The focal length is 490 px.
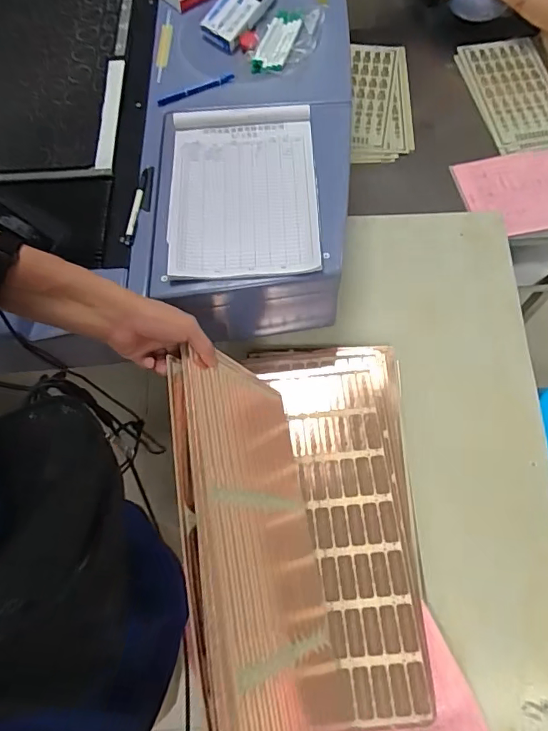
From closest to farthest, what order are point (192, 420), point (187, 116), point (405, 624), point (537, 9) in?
point (192, 420)
point (405, 624)
point (187, 116)
point (537, 9)

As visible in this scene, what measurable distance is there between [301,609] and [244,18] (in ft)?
3.274

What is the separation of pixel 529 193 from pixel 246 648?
3.600 ft

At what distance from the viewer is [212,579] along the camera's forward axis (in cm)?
44.0

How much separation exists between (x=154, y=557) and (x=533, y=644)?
546mm

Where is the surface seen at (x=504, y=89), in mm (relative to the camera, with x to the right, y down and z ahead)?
(572, -685, 1217)

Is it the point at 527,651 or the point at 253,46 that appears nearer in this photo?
the point at 527,651

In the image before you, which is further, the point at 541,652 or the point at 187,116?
the point at 187,116

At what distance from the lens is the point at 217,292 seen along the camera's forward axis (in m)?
0.696

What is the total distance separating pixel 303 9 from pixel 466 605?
1.052 meters

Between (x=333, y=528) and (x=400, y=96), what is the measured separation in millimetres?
1045

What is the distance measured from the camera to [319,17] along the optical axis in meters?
0.894

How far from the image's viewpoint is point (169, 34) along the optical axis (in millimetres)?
892

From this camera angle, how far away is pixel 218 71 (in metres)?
0.854

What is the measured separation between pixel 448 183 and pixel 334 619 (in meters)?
0.935

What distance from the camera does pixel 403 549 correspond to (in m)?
0.708

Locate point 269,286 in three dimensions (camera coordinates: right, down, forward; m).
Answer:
(-0.006, -0.113, 0.705)

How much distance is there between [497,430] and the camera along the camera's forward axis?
838 millimetres

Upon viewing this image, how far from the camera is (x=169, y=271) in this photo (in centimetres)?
67.6

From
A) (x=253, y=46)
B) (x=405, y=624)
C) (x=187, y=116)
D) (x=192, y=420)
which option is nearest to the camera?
(x=192, y=420)

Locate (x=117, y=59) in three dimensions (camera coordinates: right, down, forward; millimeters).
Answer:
(-274, -537, 861)

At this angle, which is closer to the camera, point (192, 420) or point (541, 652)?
point (192, 420)

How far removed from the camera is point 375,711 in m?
0.632
